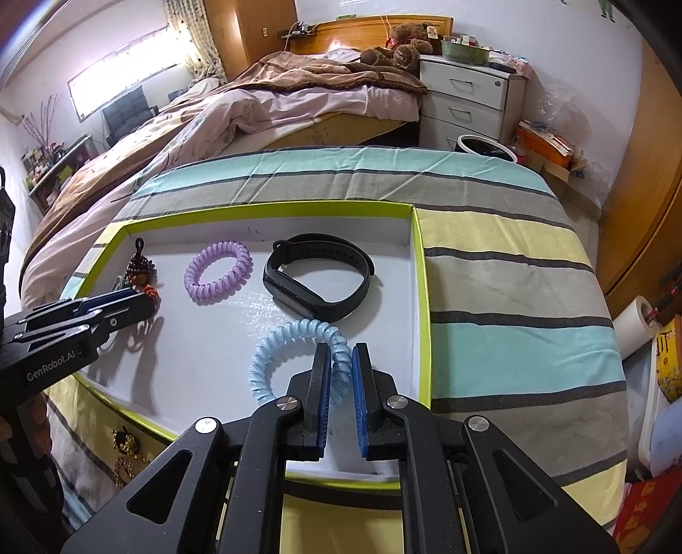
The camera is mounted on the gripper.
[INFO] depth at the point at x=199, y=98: 136 centimetres
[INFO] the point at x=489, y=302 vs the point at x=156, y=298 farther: the point at x=156, y=298
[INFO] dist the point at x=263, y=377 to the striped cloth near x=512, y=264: 18 centimetres
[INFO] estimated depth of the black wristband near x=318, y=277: 17 centimetres
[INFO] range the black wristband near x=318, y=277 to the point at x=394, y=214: 6 centimetres
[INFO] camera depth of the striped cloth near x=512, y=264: 16 centimetres
